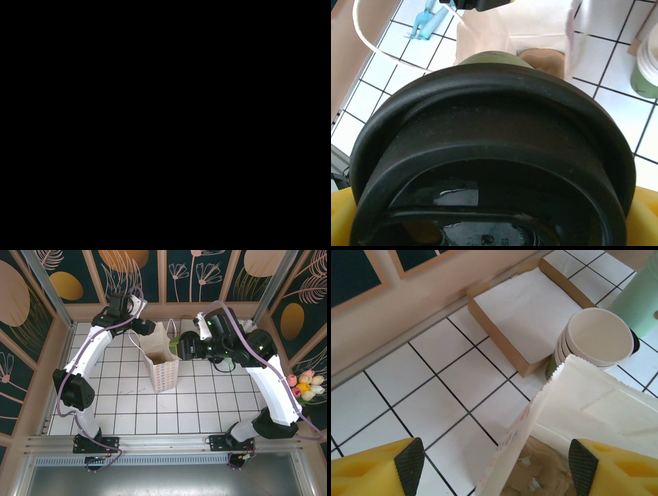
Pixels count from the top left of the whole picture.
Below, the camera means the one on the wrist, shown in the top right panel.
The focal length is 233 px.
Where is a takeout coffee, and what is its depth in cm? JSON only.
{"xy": [490, 157], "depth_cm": 5.5}
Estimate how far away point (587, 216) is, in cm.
6.6
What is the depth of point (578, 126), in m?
0.070
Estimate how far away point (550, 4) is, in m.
0.316
